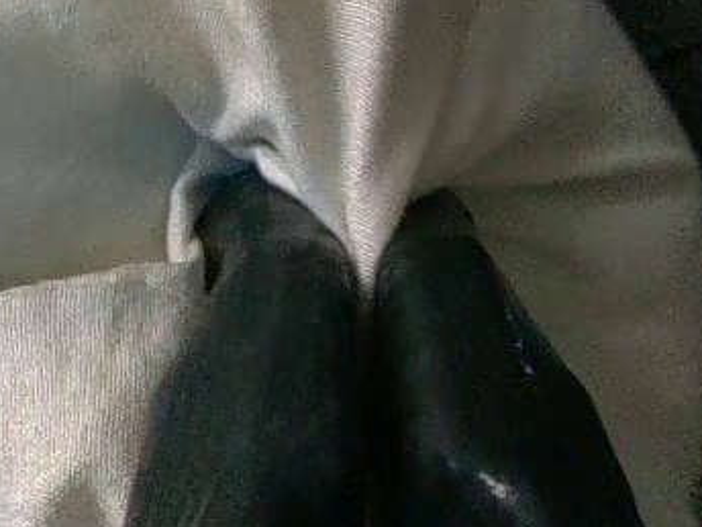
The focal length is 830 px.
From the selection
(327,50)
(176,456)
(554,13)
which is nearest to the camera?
(176,456)

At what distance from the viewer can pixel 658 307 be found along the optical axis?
117 millimetres

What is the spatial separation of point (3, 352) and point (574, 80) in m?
0.074

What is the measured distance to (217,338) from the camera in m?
0.067

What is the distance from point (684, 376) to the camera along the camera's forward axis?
12.0cm

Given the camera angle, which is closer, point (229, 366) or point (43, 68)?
point (229, 366)

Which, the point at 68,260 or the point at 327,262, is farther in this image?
the point at 68,260

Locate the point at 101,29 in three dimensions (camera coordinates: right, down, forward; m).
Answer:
(-0.026, -0.025, 0.083)

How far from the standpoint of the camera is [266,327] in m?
0.066

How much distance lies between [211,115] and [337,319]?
0.031 meters

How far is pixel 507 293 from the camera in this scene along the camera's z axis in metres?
0.072

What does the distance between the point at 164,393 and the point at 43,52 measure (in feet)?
0.134

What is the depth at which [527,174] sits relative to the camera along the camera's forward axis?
0.347 ft

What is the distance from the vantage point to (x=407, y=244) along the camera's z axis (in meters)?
0.075

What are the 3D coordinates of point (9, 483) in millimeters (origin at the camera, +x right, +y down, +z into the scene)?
(-33, 21, 80)

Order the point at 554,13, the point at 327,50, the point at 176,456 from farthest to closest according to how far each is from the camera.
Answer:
the point at 554,13
the point at 327,50
the point at 176,456

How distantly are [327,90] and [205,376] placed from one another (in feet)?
0.104

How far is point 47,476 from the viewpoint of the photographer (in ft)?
0.257

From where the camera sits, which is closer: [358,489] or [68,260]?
[358,489]

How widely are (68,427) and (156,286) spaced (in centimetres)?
1.6

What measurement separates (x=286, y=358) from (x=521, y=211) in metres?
0.053

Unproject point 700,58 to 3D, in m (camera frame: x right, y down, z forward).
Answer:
(0.092, -0.054, 0.222)

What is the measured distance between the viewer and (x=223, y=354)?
0.065m
